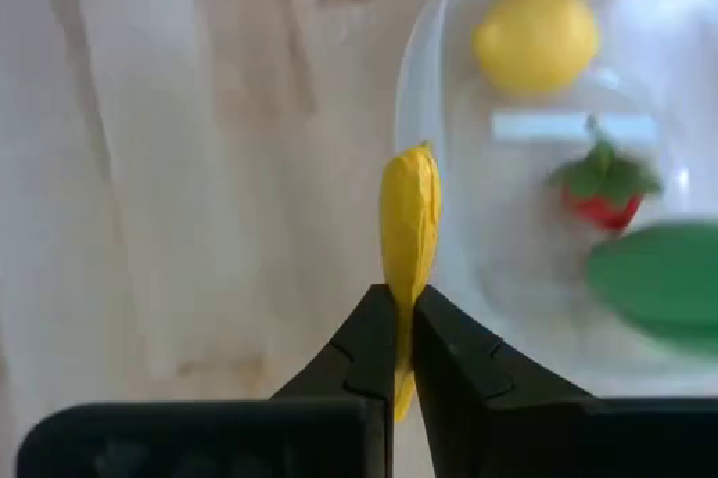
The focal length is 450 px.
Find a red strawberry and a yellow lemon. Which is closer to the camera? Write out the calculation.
Red strawberry: pixel (605, 194), depth ≈ 19.1 cm
Yellow lemon: pixel (534, 38), depth ≈ 16.8 cm
Depths: 16.8 < 19.1
Closer to the camera: yellow lemon
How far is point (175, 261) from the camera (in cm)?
17.6
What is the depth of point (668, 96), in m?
0.22
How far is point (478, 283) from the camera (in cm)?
19.3
